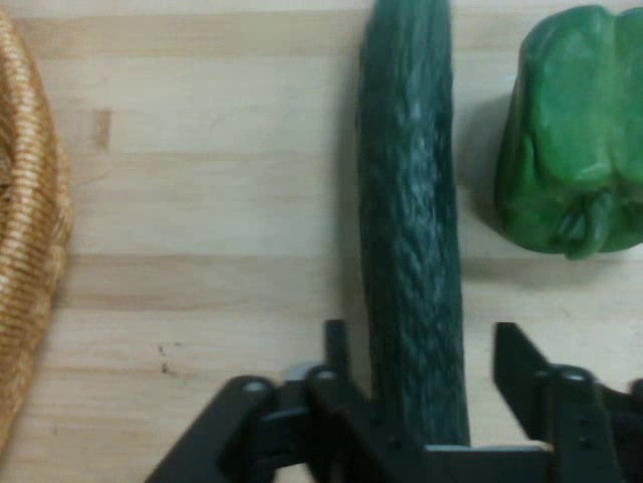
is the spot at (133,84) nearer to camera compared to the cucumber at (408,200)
No
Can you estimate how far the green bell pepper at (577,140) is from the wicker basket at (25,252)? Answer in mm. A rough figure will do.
178
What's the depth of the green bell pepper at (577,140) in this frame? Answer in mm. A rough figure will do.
192
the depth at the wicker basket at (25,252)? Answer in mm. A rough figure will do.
197
